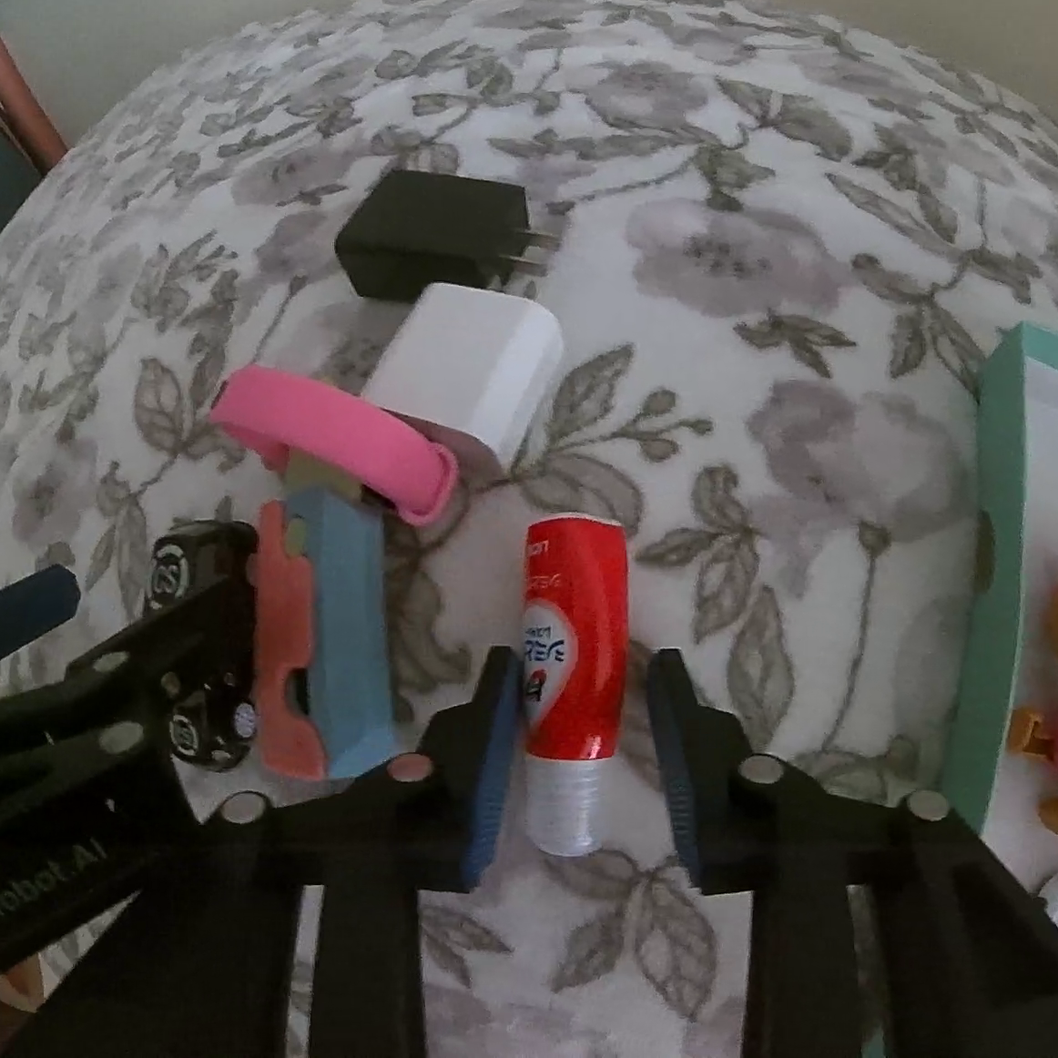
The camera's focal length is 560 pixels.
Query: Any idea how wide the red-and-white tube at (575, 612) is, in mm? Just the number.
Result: 21
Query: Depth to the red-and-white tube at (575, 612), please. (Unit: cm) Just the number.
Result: 11
